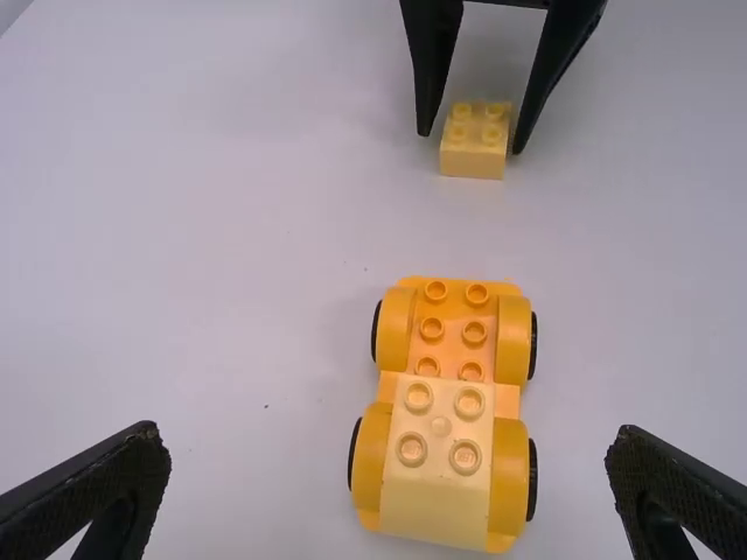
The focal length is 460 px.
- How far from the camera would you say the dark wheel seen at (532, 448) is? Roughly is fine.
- ~15 centimetres
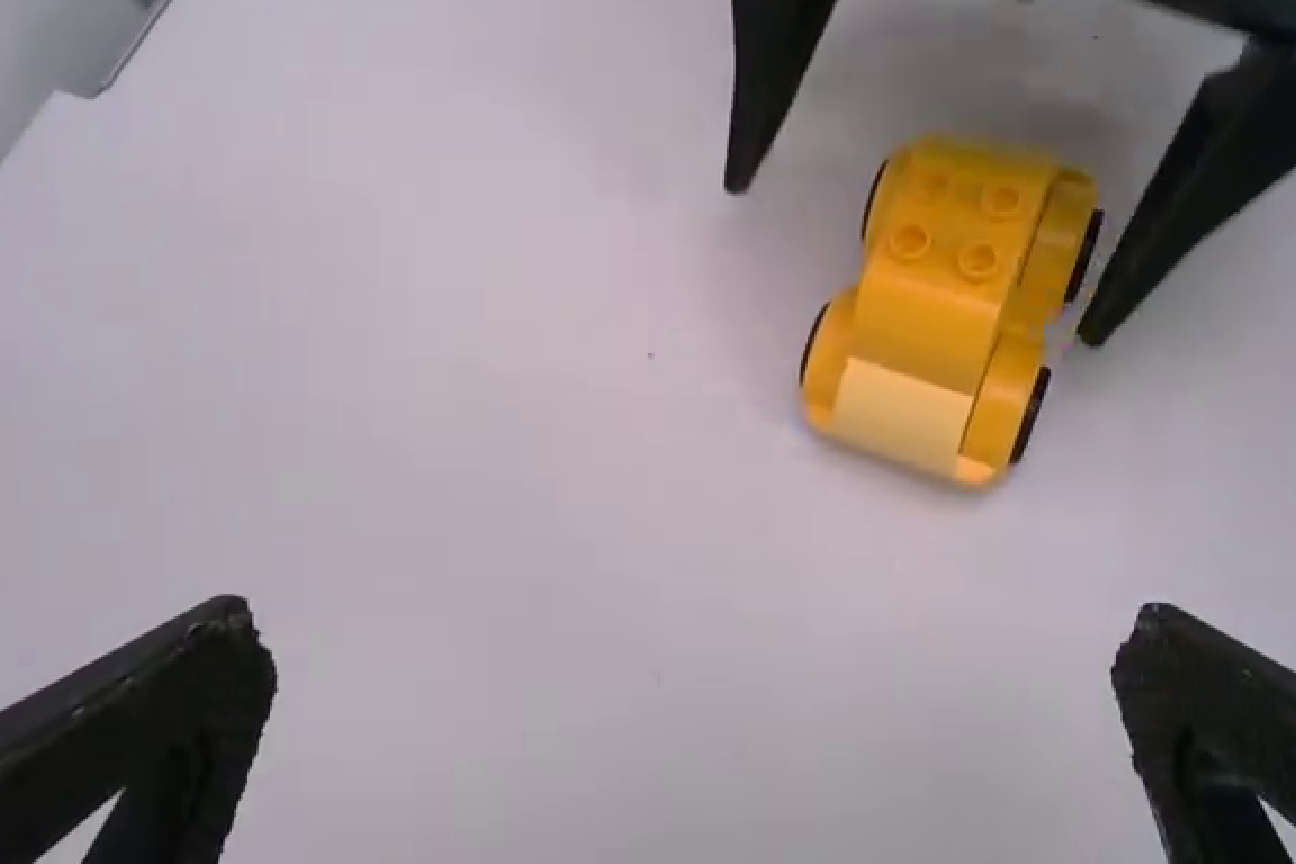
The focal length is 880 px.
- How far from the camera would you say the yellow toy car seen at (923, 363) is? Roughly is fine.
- ~21 centimetres
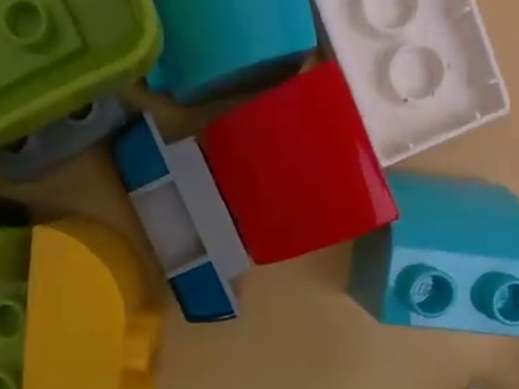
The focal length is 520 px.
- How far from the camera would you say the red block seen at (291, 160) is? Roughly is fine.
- ~10 centimetres
